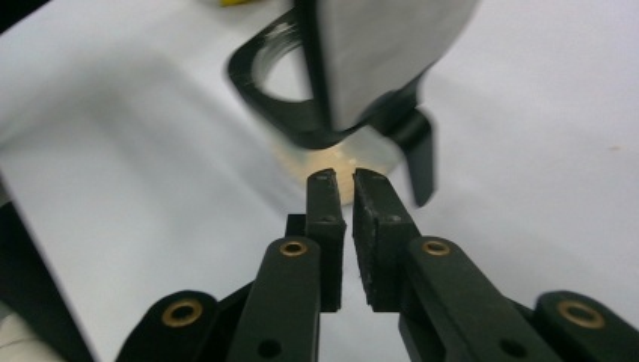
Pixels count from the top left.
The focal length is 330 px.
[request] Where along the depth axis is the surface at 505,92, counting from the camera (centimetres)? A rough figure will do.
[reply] 21 centimetres
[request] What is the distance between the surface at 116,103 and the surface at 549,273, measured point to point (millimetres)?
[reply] 352 millimetres
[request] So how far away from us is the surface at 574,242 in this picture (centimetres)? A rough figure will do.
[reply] 16 centimetres
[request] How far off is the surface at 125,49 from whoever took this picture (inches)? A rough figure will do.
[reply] 13 inches
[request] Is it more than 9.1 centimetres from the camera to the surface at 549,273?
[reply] yes
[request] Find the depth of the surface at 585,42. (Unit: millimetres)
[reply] 214 millimetres
